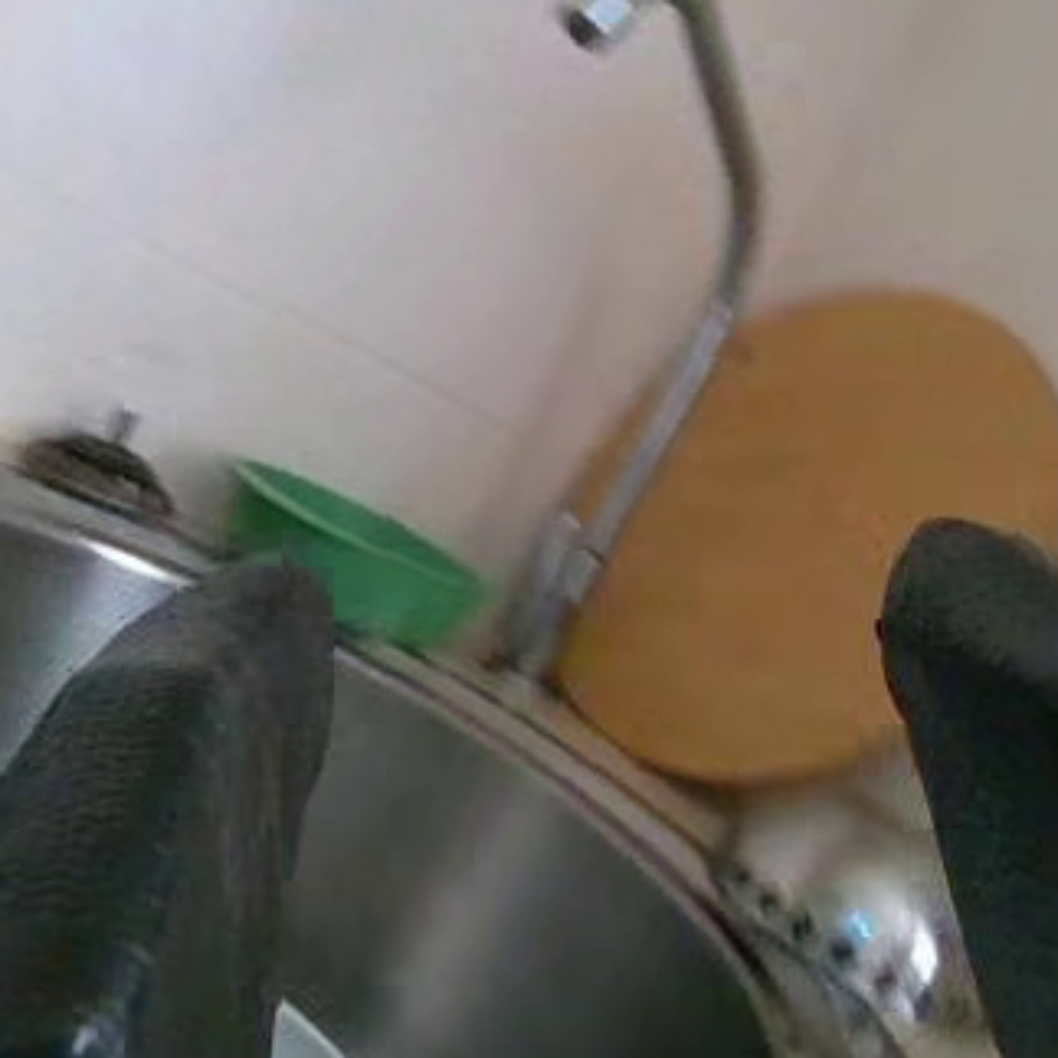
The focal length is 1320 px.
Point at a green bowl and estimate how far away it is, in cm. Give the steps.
Location: (394, 581)
Edges: (238, 491), (457, 628)
Size in the image = √((457 − 238)² + (628 − 491)²) = 258 px
Real size ≈ 12.7 cm
Distance from the camera = focal length × real size ÷ size in the image = 1320 × 12.7 ÷ 258 = 65.0 cm
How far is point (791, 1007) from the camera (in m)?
0.434
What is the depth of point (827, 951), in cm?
47.5
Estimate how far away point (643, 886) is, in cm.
51.5
